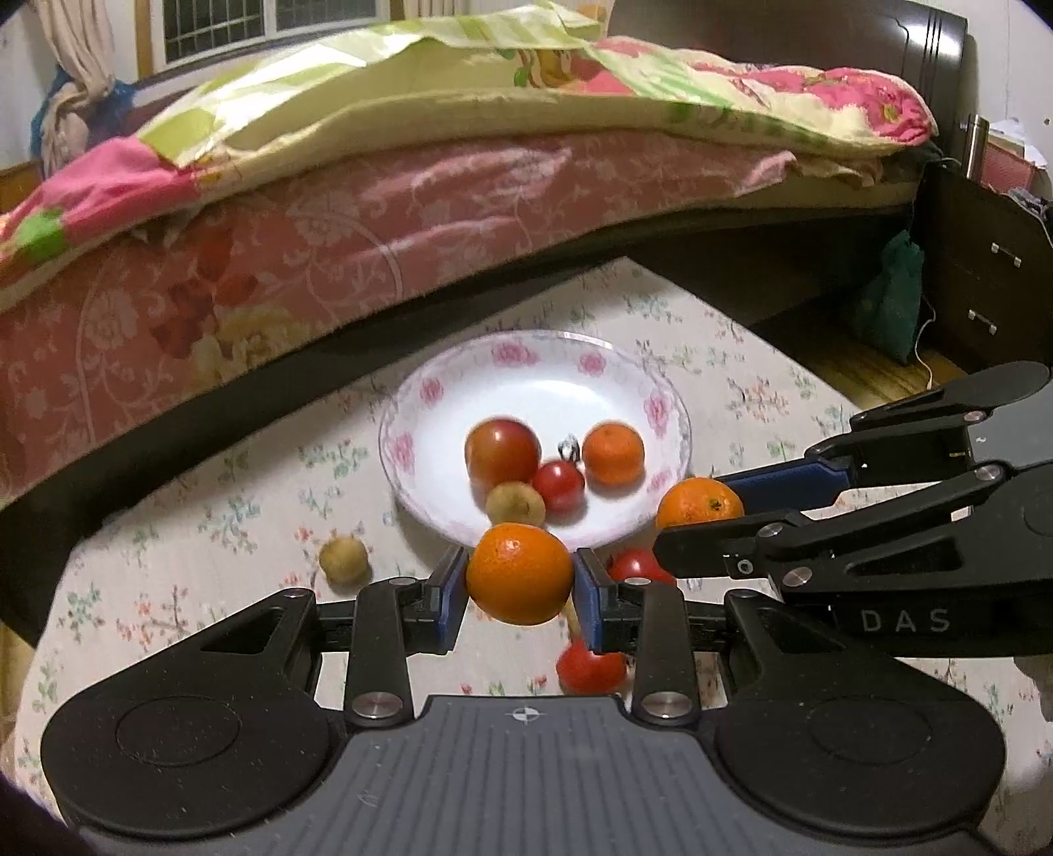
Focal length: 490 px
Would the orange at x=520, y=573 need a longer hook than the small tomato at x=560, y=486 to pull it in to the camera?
no
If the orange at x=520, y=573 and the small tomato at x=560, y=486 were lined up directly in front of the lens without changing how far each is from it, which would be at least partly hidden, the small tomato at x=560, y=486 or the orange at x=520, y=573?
the small tomato
